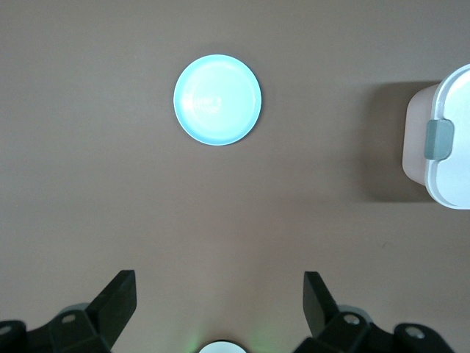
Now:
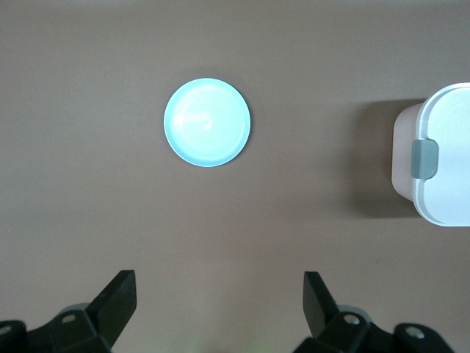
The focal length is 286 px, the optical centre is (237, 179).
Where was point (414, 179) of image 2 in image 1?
[427, 160]
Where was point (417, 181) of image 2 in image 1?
[430, 162]
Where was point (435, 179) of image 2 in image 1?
[450, 159]
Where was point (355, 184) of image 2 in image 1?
[365, 166]
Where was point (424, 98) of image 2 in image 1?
[439, 80]
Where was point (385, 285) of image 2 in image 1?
[391, 269]
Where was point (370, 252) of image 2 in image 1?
[377, 236]
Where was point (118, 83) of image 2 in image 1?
[128, 58]
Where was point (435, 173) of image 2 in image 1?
[450, 154]
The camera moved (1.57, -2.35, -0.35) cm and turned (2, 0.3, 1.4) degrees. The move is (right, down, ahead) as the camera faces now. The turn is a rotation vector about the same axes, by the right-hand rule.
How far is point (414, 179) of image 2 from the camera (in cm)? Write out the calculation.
In image 1: (427, 160)
Lens distortion: small
With the camera's turn undone = (427, 160) rotated by (-2, -0.3, -1.4) degrees = (424, 165)
Parallax in y = 165 - 179 = -14 px
Pixels from centre = 165 - 179 = -14 px
Depth = (focal length × move down - pixels from centre × move ahead) / parallax = (286 × (-2.35) - (-14) × (-0.35)) / (-14) = (-672.1 - 4.9) / (-14) = -677 / (-14) = 48.4 cm
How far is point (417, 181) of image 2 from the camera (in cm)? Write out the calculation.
In image 1: (430, 162)
Lens distortion: small
With the camera's turn undone = (430, 162) rotated by (-2, -0.3, -1.4) degrees = (427, 167)
Parallax in y = 167 - 181 = -14 px
Pixels from centre = 167 - 179 = -12 px
Depth = (focal length × move down - pixels from centre × move ahead) / parallax = (286 × (-2.35) - (-12) × (-0.35)) / (-14) = (-672.1 - 4.2) / (-14) = -676.3 / (-14) = 48.3 cm
